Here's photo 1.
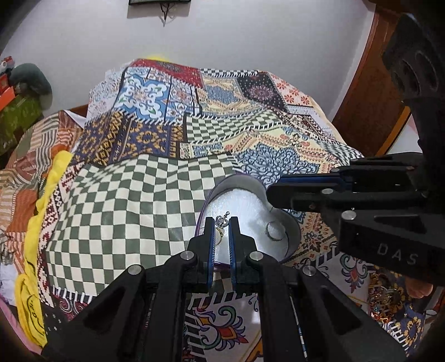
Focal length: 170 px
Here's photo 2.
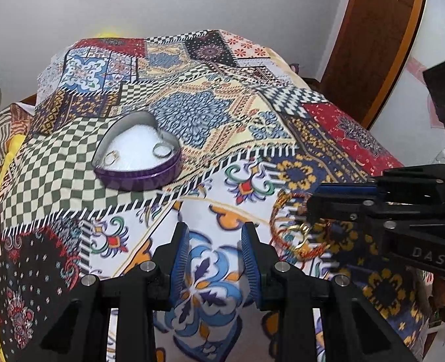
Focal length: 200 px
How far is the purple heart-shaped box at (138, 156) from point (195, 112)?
about 11.5 cm
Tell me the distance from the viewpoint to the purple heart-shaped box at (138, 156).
about 20.7 cm
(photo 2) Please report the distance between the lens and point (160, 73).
about 45.5 cm
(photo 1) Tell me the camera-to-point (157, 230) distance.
about 15.5 cm
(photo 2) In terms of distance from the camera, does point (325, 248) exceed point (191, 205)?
nope
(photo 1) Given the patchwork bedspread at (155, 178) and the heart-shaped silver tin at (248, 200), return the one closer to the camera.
the heart-shaped silver tin
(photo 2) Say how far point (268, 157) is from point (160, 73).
about 41.4 cm
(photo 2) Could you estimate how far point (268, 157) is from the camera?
about 20.2 cm
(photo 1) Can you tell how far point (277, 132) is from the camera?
about 29.9 cm
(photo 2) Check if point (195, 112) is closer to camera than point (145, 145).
nope
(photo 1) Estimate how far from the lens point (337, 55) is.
about 114.8 cm
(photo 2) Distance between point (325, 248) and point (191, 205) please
about 12.2 cm
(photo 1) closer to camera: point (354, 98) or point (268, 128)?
point (268, 128)
